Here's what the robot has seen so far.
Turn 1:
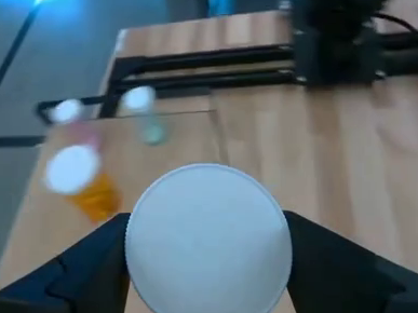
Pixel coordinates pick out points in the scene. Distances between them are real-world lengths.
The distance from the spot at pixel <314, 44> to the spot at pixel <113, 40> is 173.9 cm.
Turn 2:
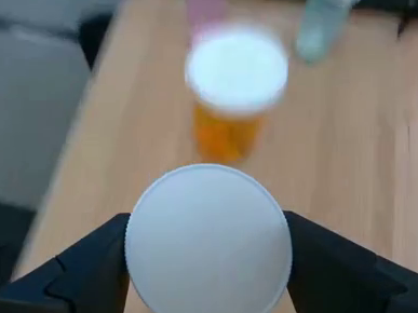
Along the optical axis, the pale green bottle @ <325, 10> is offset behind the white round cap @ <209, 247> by 11.8 cm.
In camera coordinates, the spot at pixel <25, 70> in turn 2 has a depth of 135.3 cm.
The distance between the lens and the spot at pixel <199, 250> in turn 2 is 9.1 cm.
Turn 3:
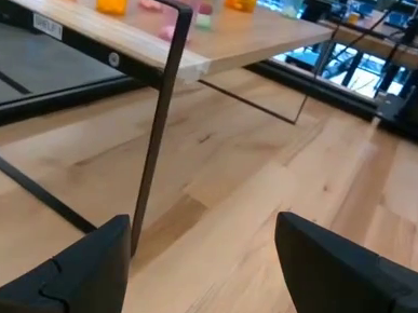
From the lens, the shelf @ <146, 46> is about 19.0 cm away.
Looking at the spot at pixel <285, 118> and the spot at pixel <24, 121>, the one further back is the spot at pixel <285, 118>.
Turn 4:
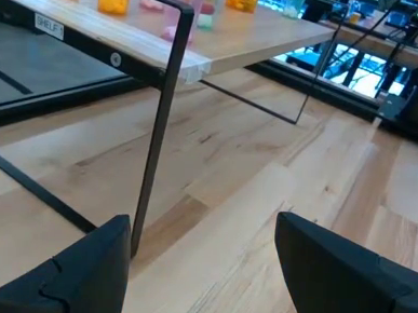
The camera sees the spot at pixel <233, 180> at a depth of 39.0 cm.
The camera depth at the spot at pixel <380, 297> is 6.3 cm.
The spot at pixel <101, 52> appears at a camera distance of 18.1 cm.
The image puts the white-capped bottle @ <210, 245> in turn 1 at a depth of 9.2 cm.
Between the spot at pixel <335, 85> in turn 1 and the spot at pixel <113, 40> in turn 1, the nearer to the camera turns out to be the spot at pixel <335, 85> in turn 1.
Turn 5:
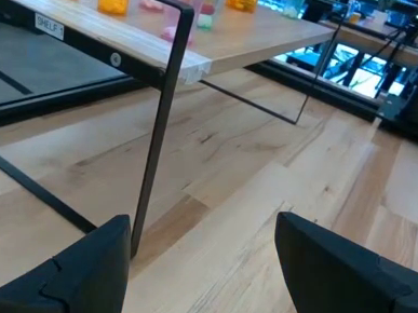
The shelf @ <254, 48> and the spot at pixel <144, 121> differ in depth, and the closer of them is the shelf @ <254, 48>.
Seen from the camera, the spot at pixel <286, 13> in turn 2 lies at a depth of 45.0 cm.
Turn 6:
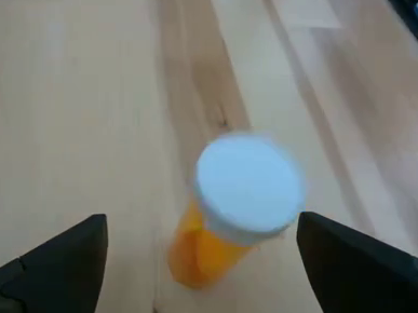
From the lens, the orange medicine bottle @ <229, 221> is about 7.8 cm away.
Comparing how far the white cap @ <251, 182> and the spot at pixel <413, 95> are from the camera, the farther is the spot at pixel <413, 95>.
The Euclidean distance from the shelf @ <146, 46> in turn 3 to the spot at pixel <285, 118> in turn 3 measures 43.1 cm.
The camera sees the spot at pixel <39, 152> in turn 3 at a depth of 33.1 cm.
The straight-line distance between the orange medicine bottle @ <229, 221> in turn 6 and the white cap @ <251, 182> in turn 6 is 1.1 cm.
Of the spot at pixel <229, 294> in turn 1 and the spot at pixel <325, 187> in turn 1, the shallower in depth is the spot at pixel <229, 294> in turn 1.
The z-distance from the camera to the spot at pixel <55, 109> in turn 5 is 40.8 cm.
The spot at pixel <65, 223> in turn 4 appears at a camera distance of 26.6 cm.
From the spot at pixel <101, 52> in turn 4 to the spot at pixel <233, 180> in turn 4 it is 23.9 cm.
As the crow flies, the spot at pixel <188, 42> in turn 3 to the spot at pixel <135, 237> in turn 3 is 14.1 cm.
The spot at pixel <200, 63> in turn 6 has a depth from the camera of 19.5 cm.
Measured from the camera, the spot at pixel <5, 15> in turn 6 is 18.0 cm away.
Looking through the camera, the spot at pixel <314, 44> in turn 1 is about 56.2 cm away.
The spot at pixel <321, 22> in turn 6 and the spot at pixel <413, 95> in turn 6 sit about 7.5 cm from each other.
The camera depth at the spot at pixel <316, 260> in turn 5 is 8.4 cm.
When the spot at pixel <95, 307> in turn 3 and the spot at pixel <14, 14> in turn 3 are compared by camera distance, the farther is the spot at pixel <14, 14> in turn 3.
